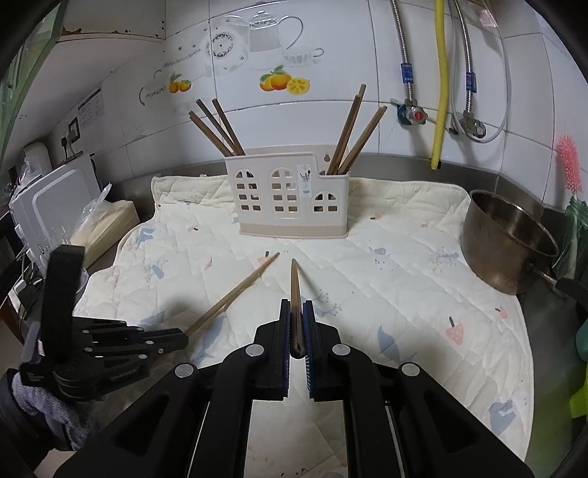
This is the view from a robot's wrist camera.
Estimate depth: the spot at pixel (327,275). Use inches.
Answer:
About 11.6 in
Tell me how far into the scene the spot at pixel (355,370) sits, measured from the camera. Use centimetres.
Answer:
About 6.7 cm
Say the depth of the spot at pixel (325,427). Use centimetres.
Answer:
About 14.2 cm
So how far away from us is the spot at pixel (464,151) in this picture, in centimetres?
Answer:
About 35.2 cm
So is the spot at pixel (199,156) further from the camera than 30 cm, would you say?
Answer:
Yes
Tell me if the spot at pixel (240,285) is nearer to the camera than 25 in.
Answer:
Yes
